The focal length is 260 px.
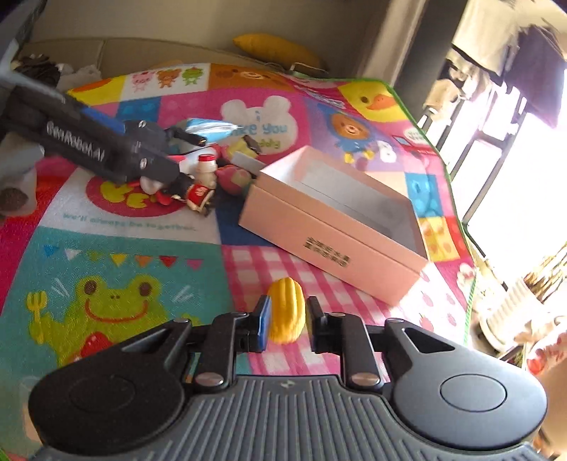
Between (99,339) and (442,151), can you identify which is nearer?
(99,339)

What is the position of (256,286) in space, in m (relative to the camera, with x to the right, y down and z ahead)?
(-0.028, 0.041, 0.227)

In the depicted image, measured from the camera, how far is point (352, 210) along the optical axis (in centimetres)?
43.4

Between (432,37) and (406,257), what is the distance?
1.083 meters

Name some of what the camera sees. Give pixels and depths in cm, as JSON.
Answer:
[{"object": "colourful cartoon mat", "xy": [117, 270], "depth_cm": 18.1}, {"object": "yellow ribbed toy", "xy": [285, 310], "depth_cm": 13.9}, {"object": "yellow cushion", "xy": [276, 50], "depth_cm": 89.0}]

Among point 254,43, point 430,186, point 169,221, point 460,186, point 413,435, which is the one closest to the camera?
point 413,435

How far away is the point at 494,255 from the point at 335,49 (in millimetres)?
2113

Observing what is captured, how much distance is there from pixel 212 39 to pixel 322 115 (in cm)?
104.9

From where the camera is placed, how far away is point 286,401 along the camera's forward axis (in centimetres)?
5.0

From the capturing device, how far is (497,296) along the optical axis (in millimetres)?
1459

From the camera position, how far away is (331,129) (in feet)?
1.575

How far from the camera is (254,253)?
0.262 metres

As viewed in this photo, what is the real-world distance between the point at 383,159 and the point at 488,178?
93.71 inches

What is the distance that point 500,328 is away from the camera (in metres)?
1.110

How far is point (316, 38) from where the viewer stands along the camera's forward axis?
102.1 centimetres

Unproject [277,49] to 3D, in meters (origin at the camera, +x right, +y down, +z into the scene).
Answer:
(-0.044, -0.787, 0.889)

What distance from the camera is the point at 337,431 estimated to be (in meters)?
0.041

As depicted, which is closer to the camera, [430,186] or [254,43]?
[430,186]
